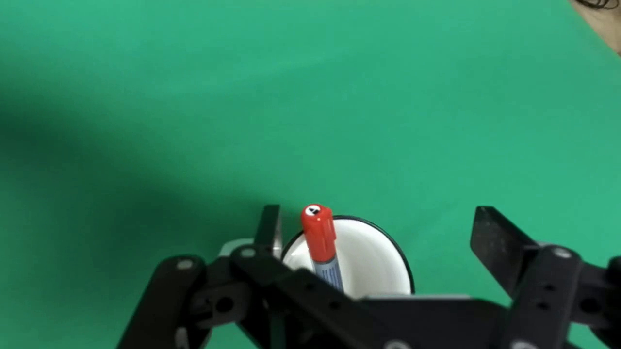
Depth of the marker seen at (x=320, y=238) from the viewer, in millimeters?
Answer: around 217 mm
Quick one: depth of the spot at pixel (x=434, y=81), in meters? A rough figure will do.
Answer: around 0.40 m
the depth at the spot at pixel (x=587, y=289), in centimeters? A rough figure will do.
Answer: around 11 cm
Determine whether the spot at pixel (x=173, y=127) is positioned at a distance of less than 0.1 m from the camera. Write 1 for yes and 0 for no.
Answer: 0
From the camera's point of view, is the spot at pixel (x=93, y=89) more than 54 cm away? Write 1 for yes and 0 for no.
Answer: 0
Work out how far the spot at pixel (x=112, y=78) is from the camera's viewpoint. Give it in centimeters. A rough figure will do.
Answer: around 31 cm
